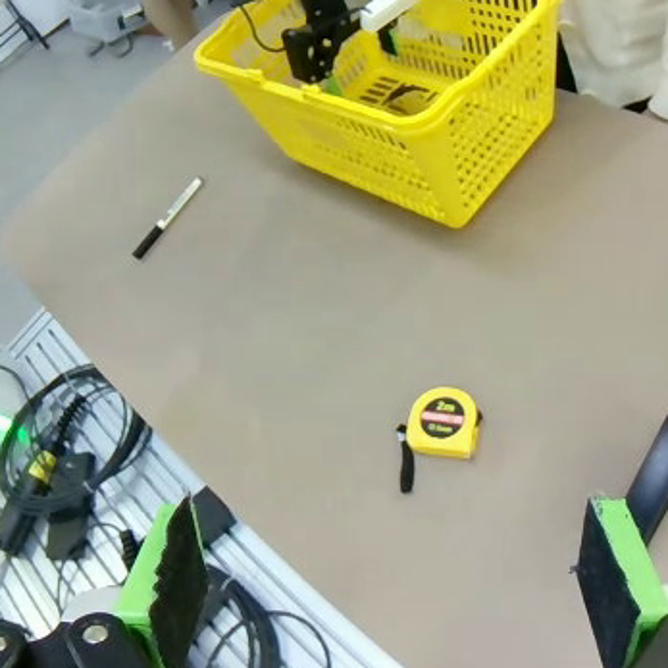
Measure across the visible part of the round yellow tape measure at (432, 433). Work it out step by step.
Physical size ≈ 7.4 cm
Edges: (403, 450), (477, 408)
Apparent size = sqrt((477 - 403)^2 + (450 - 408)^2) = 85 px
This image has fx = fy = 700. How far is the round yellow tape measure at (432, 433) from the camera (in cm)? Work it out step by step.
Depth = focal length * physical size / apparent size = 700 * 7.4 / 85 = 60.9 cm
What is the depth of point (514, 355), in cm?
62.2
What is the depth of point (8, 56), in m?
3.785
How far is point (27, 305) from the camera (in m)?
2.314
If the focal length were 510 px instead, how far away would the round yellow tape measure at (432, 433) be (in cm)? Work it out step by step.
Depth = focal length * physical size / apparent size = 510 * 7.4 / 85 = 44.4 cm
